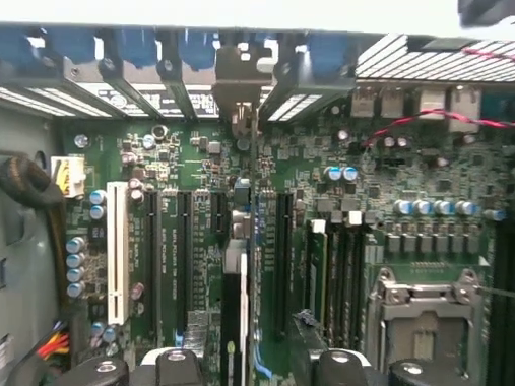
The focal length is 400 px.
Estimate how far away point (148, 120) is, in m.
0.246
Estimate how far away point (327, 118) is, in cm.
24.8
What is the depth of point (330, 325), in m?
0.256
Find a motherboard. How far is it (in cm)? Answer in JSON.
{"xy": [363, 214], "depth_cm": 23.8}
